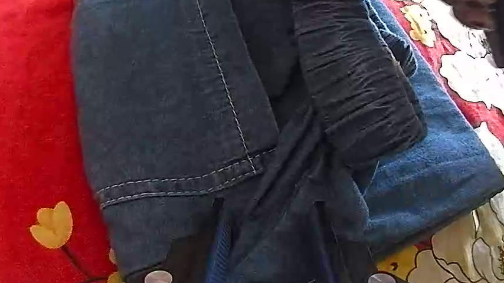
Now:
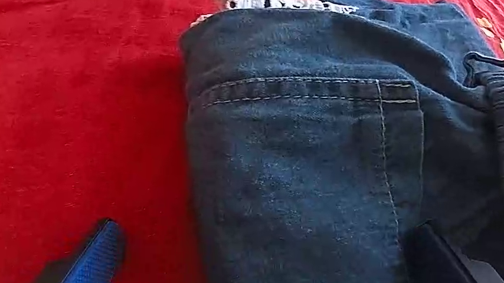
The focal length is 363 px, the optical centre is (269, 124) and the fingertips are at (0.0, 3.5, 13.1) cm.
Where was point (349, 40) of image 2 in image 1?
out of view
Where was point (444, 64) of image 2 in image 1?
out of view
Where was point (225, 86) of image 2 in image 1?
out of view
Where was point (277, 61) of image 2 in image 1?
out of view
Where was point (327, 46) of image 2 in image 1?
out of view
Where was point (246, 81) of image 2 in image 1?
out of view
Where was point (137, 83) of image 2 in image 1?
[48, 12]
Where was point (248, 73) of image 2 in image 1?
out of view
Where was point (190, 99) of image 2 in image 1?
[74, 4]
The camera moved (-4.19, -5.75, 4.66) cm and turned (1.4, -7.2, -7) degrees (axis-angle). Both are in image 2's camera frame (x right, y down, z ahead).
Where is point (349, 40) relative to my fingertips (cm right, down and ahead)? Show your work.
Match in image 1: out of view, so can't triangulate
Depth by eye ~ 12.3 cm
Right of the camera = (x - centre x) * depth / focal length = (349 - 269) * 12.3 / 363 = 2.7 cm
Down from the camera = (y - centre y) * depth / focal length = (40 - 124) * 12.3 / 363 = -2.8 cm
Offset = (right, down, depth) - fingertips = (2.7, -2.8, 12.3) - (0.0, 3.5, 13.1) = (2.7, -6.3, -0.8) cm
Would closing now pinch that exact spot? no
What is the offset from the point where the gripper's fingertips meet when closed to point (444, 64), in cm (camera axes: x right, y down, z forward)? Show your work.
Match in image 1: out of view, so can't triangulate
Depth by eye ~ 11.8 cm
Right of the camera ~ 6.3 cm
Down from the camera ~ -2.1 cm
Offset = (right, down, depth) - fingertips = (6.3, -2.1, 11.8) - (0.0, 3.5, 13.1) = (6.3, -5.6, -1.3) cm
Would closing now pinch that exact spot? no
